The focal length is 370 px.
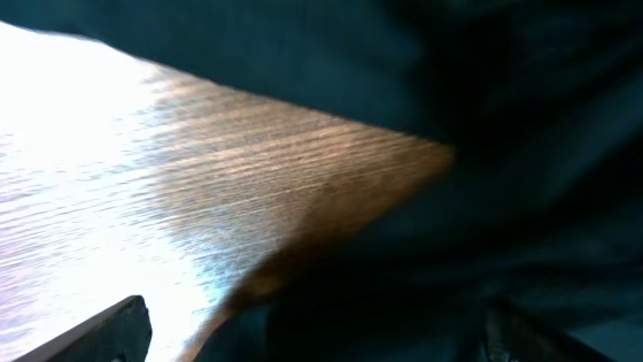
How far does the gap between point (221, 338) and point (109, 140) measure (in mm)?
75

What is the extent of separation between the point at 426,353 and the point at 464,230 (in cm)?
5.0

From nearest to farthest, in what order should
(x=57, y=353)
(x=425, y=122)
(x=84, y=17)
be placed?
1. (x=57, y=353)
2. (x=84, y=17)
3. (x=425, y=122)

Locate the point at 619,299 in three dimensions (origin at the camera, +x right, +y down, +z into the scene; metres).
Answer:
(0.120, 0.048, 0.149)

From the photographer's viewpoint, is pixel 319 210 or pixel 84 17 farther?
pixel 319 210

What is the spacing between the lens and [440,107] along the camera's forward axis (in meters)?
0.116

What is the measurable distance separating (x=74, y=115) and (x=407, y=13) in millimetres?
96

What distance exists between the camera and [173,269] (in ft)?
0.396

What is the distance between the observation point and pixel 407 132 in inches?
4.59

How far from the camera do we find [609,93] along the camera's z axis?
120mm

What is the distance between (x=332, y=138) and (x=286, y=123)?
0.015 metres

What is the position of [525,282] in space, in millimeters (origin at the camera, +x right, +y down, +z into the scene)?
(77, 38, 141)

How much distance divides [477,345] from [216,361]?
99mm

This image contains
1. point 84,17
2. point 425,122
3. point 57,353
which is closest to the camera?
point 57,353

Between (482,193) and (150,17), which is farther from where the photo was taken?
(482,193)

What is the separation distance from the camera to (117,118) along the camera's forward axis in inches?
4.05

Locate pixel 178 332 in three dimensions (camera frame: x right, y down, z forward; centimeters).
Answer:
(-5.0, 5.3, 12.9)

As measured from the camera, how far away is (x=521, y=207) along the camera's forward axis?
5.11 inches

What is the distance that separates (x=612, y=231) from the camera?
0.138 m

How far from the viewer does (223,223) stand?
11.8 centimetres

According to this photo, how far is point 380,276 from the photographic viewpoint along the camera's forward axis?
0.132 meters

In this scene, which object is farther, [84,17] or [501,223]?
[501,223]
